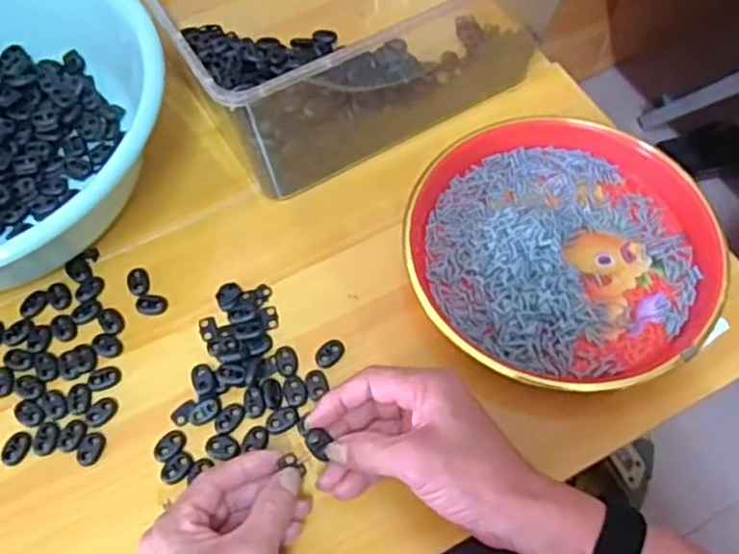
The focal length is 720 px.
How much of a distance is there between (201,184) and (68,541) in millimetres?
271

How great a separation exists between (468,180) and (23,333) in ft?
1.107

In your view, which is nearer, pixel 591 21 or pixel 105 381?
pixel 105 381

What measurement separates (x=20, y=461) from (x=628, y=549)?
0.366 m

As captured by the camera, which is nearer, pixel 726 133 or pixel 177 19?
pixel 177 19

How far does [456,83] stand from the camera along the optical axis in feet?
1.860

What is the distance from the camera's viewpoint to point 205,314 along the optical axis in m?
0.506

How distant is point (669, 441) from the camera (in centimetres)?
94.9

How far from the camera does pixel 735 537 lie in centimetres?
90.2

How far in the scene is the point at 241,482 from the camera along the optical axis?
411 mm

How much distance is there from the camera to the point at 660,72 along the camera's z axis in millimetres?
1395

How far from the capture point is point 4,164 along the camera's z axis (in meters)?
0.540

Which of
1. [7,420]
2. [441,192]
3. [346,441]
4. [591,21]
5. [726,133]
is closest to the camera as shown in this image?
[346,441]

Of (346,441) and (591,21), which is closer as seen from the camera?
(346,441)

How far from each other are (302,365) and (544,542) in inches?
7.61

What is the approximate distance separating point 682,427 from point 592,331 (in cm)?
54.3

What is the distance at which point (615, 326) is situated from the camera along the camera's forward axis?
495 mm

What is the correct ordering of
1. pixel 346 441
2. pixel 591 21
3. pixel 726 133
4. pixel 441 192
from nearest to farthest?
pixel 346 441 < pixel 441 192 < pixel 591 21 < pixel 726 133

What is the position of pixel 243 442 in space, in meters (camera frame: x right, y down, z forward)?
(-0.081, 0.107, 0.462)

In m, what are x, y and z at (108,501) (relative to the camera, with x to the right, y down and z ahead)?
(-0.163, 0.140, 0.448)

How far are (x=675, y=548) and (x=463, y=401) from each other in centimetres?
12.9

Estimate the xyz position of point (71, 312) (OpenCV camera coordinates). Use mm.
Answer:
(-208, 25, 503)

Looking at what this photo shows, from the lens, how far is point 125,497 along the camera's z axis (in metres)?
0.449
